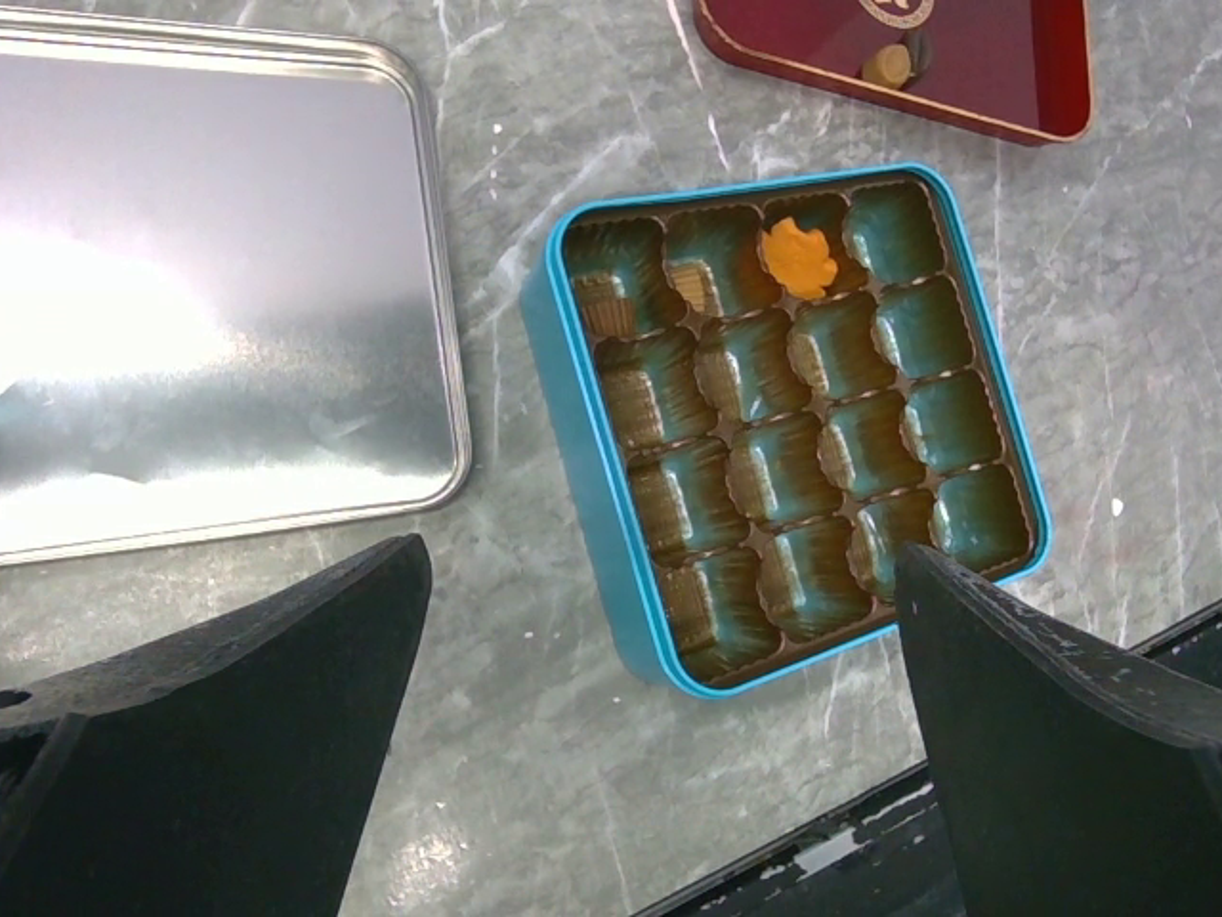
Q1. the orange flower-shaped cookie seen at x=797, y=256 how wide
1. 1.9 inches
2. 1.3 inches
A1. 2.

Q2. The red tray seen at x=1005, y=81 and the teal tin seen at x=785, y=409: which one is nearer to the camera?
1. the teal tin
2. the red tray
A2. 1.

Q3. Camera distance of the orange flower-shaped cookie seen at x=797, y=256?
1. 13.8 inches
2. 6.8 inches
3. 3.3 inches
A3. 1.

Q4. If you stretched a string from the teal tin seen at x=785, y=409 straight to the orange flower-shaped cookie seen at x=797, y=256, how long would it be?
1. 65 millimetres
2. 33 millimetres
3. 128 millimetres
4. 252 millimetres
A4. 1.

